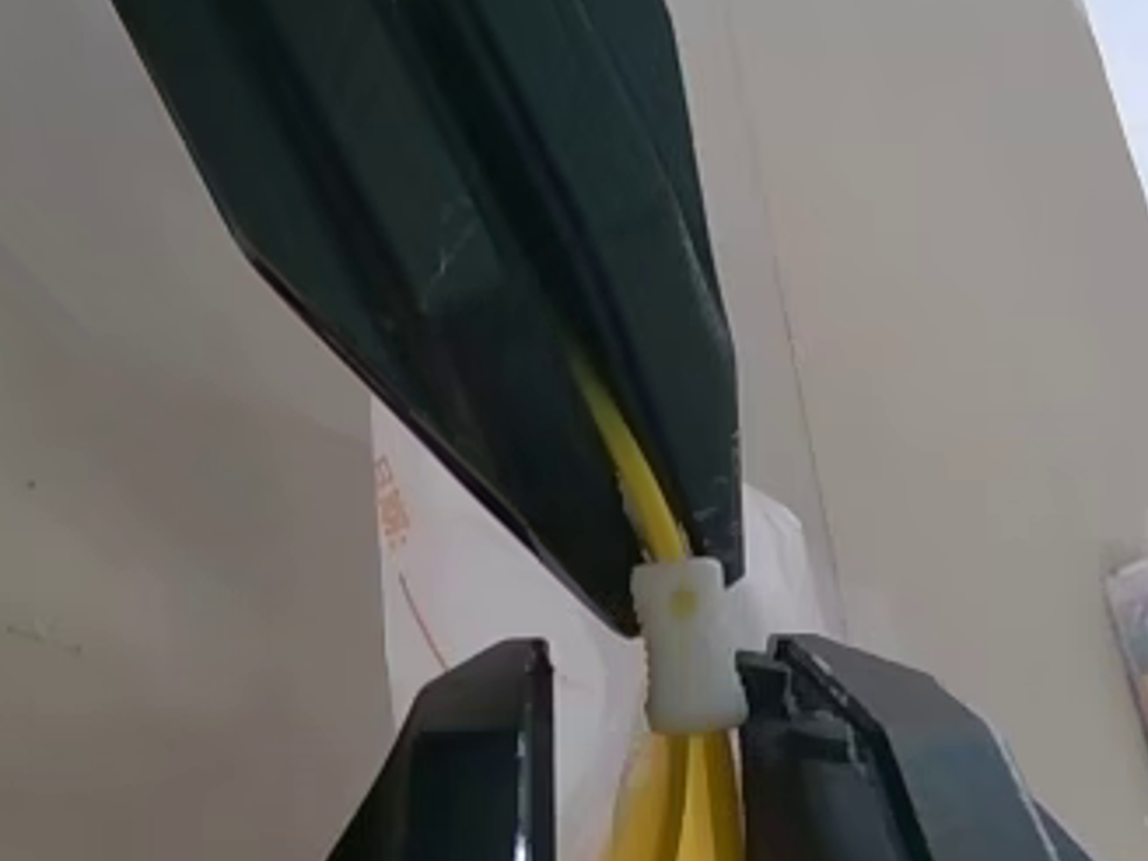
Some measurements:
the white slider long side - 0.4 inches
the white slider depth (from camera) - 3.6 inches
